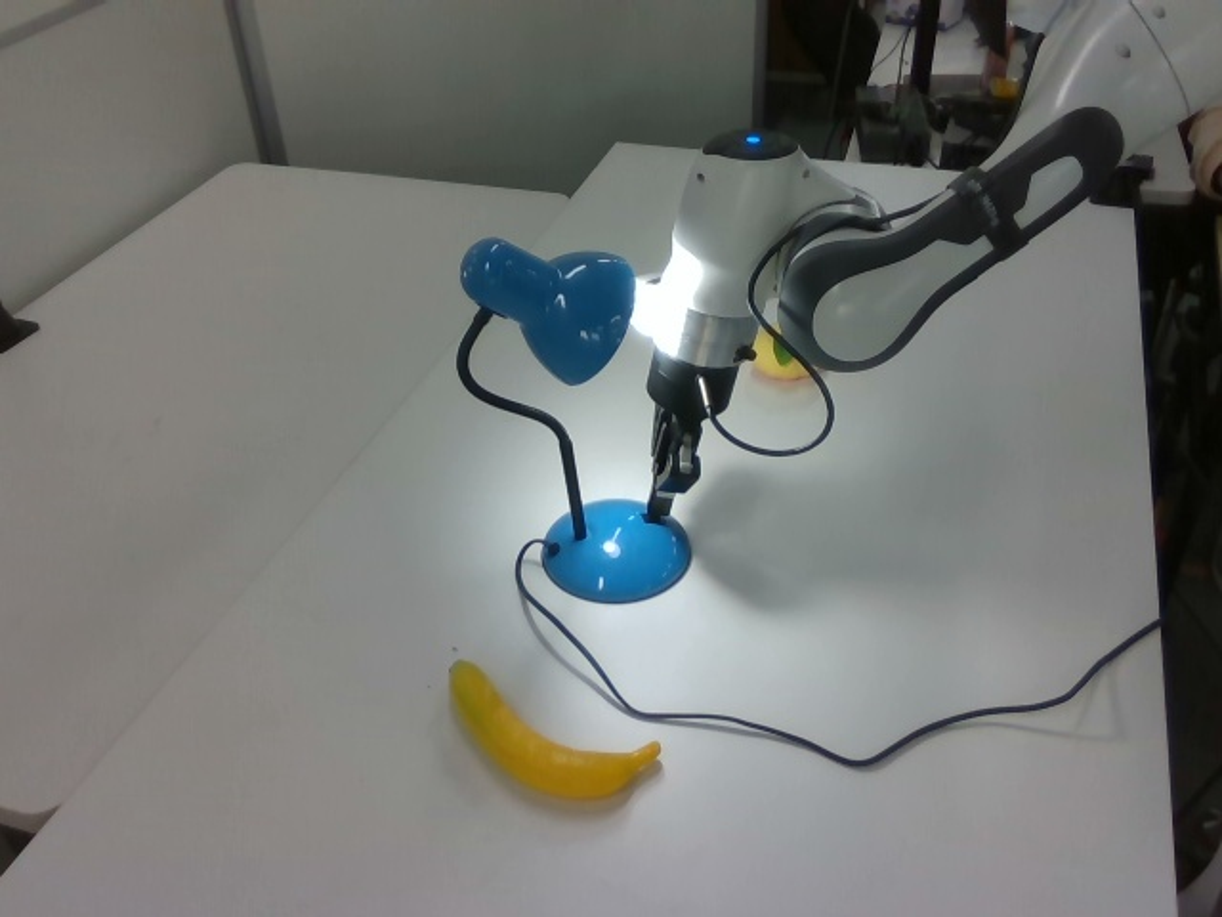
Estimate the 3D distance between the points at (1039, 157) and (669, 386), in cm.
33.4
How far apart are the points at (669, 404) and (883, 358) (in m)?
0.198
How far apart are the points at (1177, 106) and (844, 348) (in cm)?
27.8
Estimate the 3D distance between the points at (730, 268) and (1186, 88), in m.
0.336
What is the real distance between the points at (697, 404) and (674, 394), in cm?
2.1
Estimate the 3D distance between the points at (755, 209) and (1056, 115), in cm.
21.4
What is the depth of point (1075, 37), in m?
0.805
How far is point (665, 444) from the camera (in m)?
1.011
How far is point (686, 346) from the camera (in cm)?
93.3
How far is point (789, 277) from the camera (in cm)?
85.2
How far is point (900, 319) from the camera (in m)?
0.820
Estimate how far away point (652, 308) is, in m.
0.948
